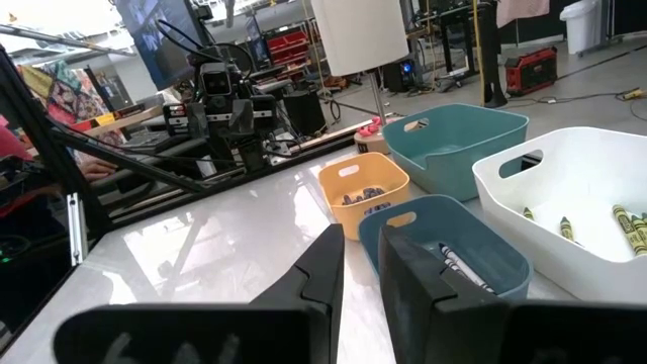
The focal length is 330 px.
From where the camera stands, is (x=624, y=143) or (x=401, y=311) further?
(x=624, y=143)

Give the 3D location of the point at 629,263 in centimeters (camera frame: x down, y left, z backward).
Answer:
(5.2, -19.6, -21.0)

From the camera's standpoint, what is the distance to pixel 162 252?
618mm

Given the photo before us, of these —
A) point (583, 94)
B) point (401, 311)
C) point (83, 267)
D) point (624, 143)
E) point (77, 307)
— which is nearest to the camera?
point (401, 311)

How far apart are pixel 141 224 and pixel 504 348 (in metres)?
0.855

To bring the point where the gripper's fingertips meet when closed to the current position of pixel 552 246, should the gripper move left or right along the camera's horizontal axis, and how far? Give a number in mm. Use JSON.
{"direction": "right", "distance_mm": 175}

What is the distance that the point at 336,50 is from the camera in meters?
0.630

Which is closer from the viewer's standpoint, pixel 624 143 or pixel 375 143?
pixel 624 143

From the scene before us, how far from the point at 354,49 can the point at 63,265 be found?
833 mm

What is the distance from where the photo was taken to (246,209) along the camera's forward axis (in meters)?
0.679

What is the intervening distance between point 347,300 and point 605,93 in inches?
129.44

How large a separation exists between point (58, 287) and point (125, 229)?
0.607ft

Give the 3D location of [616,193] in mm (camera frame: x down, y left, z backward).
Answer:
(11, -309, -346)

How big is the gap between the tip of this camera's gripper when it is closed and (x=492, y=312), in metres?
0.067

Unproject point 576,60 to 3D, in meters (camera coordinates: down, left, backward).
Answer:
(-1.347, -2.742, -3.550)

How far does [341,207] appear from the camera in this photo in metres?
0.405

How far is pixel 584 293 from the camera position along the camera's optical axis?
261mm

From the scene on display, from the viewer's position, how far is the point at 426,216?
35.8 centimetres

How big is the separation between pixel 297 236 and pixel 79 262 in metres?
0.501

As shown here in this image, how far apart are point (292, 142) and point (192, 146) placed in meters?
0.367

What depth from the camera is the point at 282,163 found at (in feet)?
2.762

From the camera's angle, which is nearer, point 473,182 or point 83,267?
point 473,182

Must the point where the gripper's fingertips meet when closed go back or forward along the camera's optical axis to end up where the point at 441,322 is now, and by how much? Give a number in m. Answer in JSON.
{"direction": "back", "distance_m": 0.052}

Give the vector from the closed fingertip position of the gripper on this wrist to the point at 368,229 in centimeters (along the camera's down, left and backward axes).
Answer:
(3.2, -3.5, -25.0)

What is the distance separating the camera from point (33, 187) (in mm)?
762

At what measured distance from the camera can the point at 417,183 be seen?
1.741 feet

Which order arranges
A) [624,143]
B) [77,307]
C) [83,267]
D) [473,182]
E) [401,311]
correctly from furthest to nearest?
[83,267]
[77,307]
[473,182]
[624,143]
[401,311]
